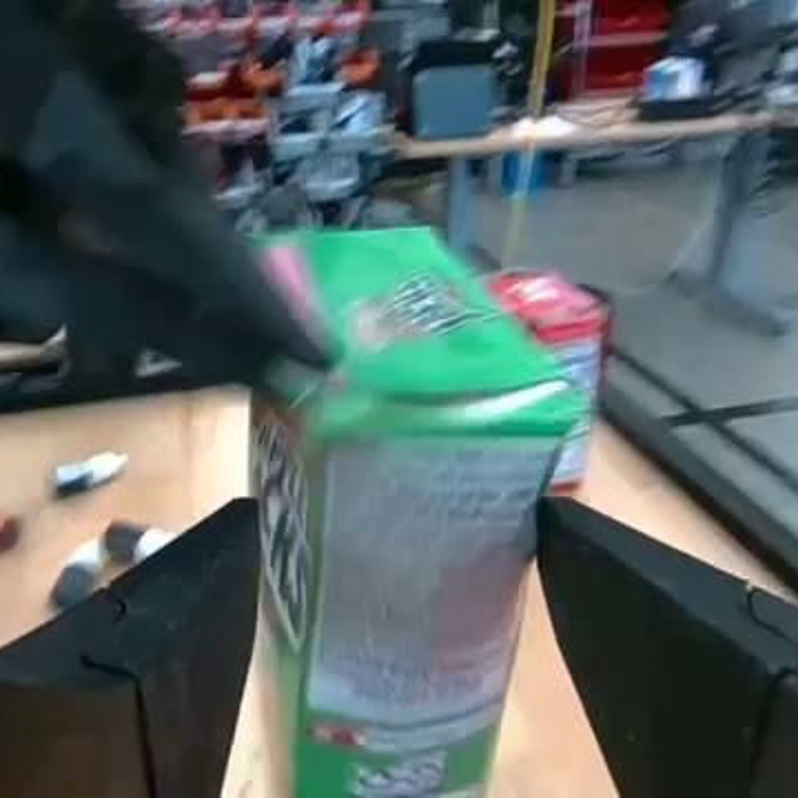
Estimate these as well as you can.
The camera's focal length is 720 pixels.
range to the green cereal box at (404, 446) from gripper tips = 2 cm
